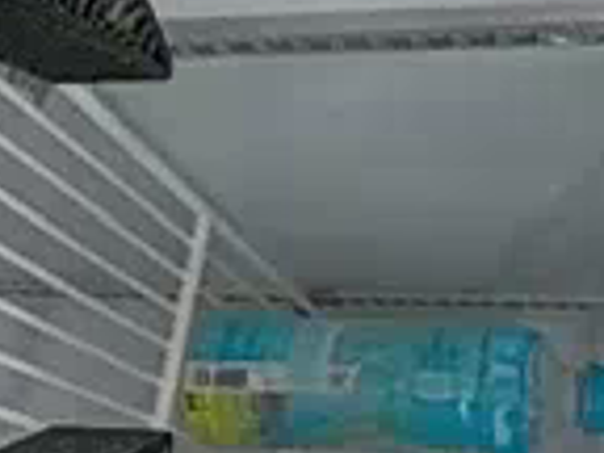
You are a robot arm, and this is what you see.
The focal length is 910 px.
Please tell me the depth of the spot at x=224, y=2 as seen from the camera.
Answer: 12.2 inches
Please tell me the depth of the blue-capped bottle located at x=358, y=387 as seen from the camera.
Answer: 15.6 inches
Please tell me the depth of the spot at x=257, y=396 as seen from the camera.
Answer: 16.3 inches
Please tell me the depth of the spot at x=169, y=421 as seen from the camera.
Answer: 16.5 inches
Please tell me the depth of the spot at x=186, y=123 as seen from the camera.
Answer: 15.3 inches
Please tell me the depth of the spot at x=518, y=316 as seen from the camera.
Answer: 21.8 inches
